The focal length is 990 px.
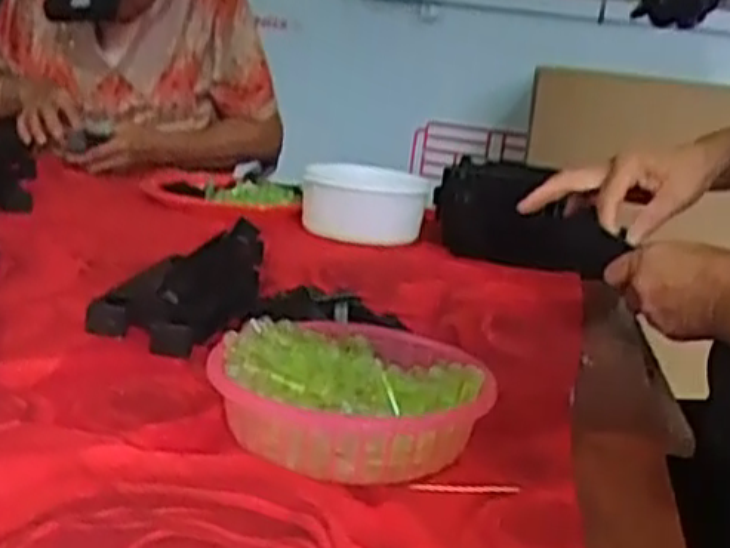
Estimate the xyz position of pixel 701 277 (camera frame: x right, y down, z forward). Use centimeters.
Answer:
(25.1, 0.3, 73.8)

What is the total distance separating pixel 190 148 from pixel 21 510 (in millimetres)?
962

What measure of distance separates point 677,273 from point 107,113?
2.977ft

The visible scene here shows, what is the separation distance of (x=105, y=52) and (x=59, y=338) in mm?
736

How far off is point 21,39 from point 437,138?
107.0 cm

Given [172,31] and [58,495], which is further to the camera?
[172,31]

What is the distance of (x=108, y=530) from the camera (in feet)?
1.55

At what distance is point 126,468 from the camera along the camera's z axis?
1.742 feet

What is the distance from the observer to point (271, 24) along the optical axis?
6.807 feet

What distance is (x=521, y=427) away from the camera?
65.7 cm

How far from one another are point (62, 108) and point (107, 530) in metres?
0.92

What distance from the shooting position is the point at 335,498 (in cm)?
52.6

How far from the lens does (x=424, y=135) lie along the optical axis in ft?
7.41

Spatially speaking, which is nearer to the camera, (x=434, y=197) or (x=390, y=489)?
(x=390, y=489)

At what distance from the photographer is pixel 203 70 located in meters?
1.39

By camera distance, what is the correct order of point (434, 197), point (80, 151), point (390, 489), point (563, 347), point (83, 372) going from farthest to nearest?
point (80, 151)
point (434, 197)
point (563, 347)
point (83, 372)
point (390, 489)

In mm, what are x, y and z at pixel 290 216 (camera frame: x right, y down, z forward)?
(-86, -66, 1151)

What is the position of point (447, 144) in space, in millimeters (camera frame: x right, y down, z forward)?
(188, -293, 2242)

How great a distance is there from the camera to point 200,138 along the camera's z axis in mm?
1391

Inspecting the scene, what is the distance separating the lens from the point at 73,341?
70.9 centimetres

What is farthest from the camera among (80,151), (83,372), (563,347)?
(80,151)

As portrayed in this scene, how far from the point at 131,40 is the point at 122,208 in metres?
0.35

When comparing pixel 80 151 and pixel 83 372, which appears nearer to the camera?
pixel 83 372
